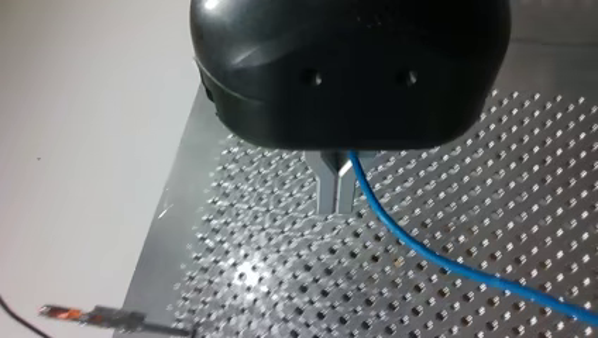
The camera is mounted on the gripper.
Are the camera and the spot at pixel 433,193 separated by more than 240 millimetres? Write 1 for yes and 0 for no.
1
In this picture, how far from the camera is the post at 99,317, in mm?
The range from the camera to the post at 99,317 is 253 millimetres.
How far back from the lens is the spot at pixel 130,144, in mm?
Along the camera's viewing axis, the spot at pixel 130,144 is 497 millimetres out.
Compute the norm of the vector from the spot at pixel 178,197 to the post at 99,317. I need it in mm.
In the real scene, the spot at pixel 178,197 and the post at 99,317 are separated by 208 millimetres, point to point.
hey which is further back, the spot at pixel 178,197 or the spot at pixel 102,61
Of the spot at pixel 178,197 and the spot at pixel 102,61, the camera is farther from the spot at pixel 102,61.
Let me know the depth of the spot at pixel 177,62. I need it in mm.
The spot at pixel 177,62 sits 544 millimetres from the camera.
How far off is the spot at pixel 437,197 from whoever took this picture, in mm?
The camera's distance to the spot at pixel 437,197 comes out to 403 millimetres.
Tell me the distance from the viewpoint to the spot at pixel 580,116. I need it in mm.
The photo places the spot at pixel 580,116 at a depth of 411 millimetres.
